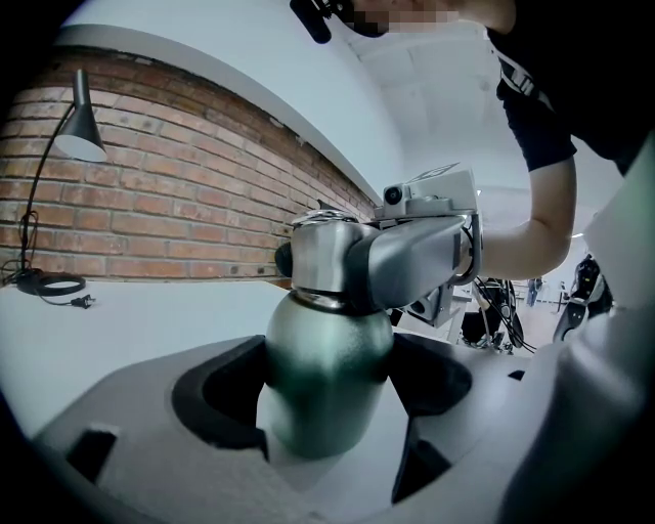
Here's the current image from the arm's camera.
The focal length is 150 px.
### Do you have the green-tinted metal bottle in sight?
Yes

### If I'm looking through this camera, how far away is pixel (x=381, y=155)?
Pixel (x=381, y=155) sits about 122.3 centimeters away.

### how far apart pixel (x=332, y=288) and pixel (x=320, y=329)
Roughly 2.3 centimeters.

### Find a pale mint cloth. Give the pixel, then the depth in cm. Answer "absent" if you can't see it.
absent

